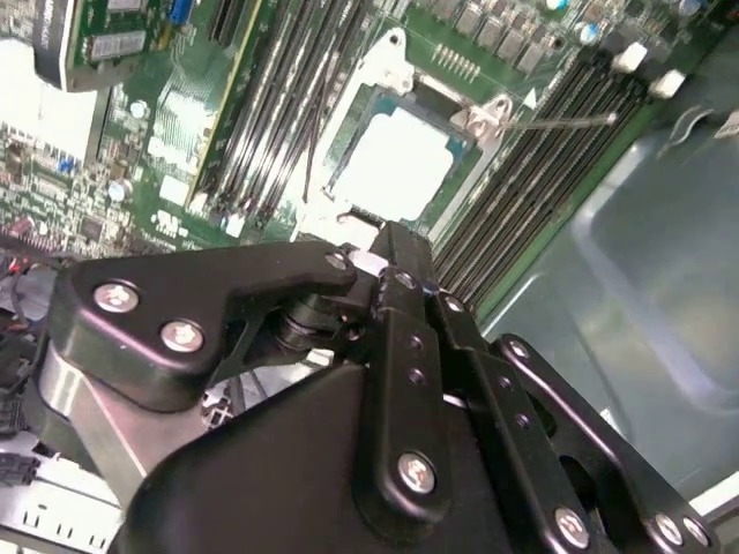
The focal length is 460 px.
Prompt: Find the distance between pixel <337, 390> and the camera. I need it in cm. A rough figure will do.
Response: 8

Prompt: Work out which of pixel <90, 110> and pixel <410, 391> is closer to the camera.
Response: pixel <410, 391>

Prompt: Guess how far pixel <431, 323> is from the lens. I need it in cm. A rough figure will do.
Response: 12

Prompt: Depth to pixel <582, 455>, please. I need it in cm. A rough figure will do.
Response: 10

